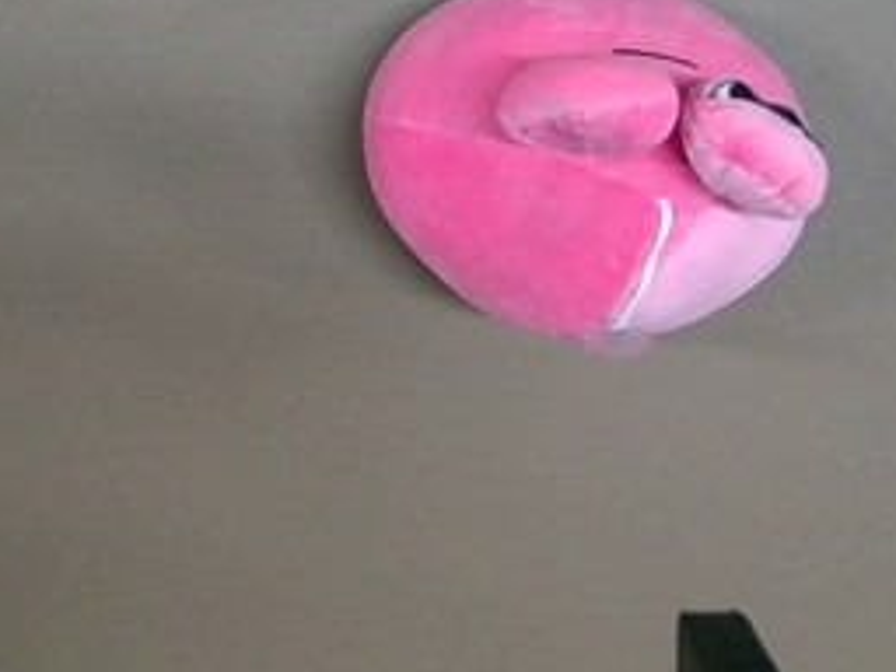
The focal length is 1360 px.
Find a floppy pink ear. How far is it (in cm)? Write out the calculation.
Position in the image: (582, 106)
Edges: (498, 105), (680, 105)
Size in the image = 680 − 498 = 182 px
True size ≈ 6.2 cm
Distance from the camera = focal length × true size ÷ size in the image = 1360 × 6.2 ÷ 182 = 46.3 cm
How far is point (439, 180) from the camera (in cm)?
54.1
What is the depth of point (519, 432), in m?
0.665
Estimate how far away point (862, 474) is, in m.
0.662
